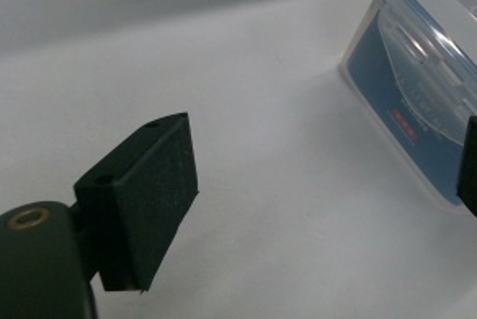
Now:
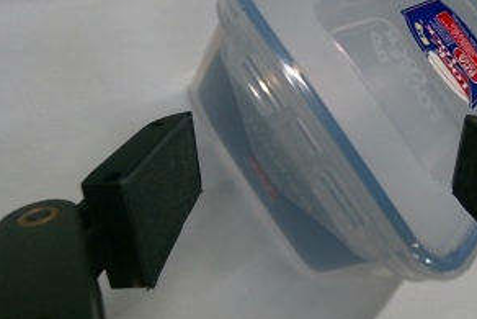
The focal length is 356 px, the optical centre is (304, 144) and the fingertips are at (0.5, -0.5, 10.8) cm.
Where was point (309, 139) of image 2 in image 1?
[451, 76]
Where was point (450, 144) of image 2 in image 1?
out of view
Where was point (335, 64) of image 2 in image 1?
[468, 24]
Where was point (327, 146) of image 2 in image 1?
[466, 79]
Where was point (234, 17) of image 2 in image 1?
out of view
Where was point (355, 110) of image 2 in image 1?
out of view
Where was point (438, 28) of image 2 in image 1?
out of view
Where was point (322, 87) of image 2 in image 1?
[458, 39]
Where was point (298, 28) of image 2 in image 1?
[436, 1]
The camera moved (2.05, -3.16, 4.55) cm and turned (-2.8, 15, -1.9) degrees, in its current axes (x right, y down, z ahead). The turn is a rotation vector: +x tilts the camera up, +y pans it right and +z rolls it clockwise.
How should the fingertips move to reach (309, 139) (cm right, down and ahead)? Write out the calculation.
Match in image 1: (451, 76)
Lens distortion: small
Without the rotation = (451, 76) rotated by (2.8, -15, 1.9) degrees = (354, 66)
Shift in y = 66 - 139 = -73 px
Pixels from centre = 66 - 144 = -78 px
Depth = (focal length × move down - pixels from centre × move ahead) / shift = (356 × (-3.16) - (-78) × 4.55) / (-73) = (-1124.96 - (-354.9)) / (-73) = -770.06 / (-73) = 10.5 cm
Right of the camera = (x - centre x) × depth / focal length = (309 - 304) × 10.5 / 356 = 0.1 cm
Down from the camera = (y - centre y) × depth / focal length = (139 - 144) × 10.5 / 356 = -0.1 cm
Offset = (right, down, depth) - fingertips = (0.1, -0.1, 10.5) - (0.5, -0.5, 10.8) = (-0.4, 0.4, -0.3) cm
Would the fingertips close on that exact spot? yes
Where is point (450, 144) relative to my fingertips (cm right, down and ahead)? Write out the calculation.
Match in image 1: out of view, so can't triangulate
Estimated depth ≈ 13.0 cm
Right of the camera = (x - centre x) × depth / focal length = (450 - 304) × 13.0 / 356 = 5.3 cm
Down from the camera = (y - centre y) × depth / focal length = (144 - 144) × 13.0 / 356 = 0.0 cm
Offset = (right, down, depth) - fingertips = (5.3, 0.0, 13.0) - (0.5, -0.5, 10.8) = (4.8, 0.5, 2.2) cm
Would the fingertips close on that exact spot? no
